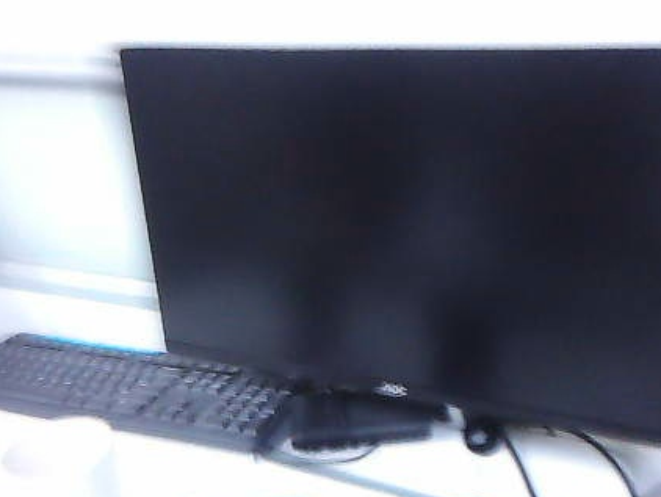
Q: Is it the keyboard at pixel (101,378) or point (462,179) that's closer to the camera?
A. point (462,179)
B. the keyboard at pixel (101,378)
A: A
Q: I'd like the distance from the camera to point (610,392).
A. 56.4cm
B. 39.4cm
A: A
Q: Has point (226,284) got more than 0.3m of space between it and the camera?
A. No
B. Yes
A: B
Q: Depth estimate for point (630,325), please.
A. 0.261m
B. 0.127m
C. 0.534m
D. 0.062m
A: C
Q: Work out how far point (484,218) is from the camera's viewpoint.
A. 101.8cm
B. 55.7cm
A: B
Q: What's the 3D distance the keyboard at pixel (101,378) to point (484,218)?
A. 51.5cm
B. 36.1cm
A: A
